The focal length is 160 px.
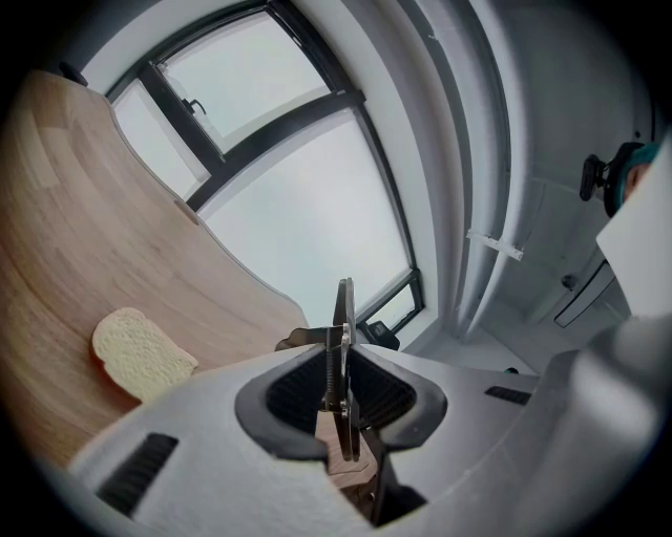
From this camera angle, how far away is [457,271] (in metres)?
1.448

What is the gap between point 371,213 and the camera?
119.1 centimetres

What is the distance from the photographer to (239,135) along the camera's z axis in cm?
61.0

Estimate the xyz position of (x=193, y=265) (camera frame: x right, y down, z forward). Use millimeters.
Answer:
(-354, -2, 316)

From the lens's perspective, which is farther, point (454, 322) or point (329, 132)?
point (454, 322)

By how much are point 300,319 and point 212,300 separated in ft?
1.536

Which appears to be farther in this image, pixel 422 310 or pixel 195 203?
pixel 422 310

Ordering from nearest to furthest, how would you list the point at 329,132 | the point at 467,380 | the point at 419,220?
the point at 467,380 < the point at 329,132 < the point at 419,220

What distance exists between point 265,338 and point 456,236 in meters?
1.543

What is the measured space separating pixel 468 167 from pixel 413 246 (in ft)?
2.850

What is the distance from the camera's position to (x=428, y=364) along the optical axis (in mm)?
62

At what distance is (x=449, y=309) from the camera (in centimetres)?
206.0

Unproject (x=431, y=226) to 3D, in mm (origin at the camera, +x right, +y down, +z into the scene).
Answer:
(699, -302, 1051)

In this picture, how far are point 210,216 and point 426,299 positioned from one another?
2.432 metres

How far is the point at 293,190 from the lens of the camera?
886mm

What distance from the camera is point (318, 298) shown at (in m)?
1.365

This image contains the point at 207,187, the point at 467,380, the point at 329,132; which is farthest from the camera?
the point at 329,132

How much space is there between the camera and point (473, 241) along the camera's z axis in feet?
3.340

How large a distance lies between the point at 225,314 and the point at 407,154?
1140mm

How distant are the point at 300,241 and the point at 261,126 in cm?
73.3

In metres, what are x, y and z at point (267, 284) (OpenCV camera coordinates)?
(-0.307, 0.080, 0.669)

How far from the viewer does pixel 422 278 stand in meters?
1.731

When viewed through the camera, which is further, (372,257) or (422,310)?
(422,310)
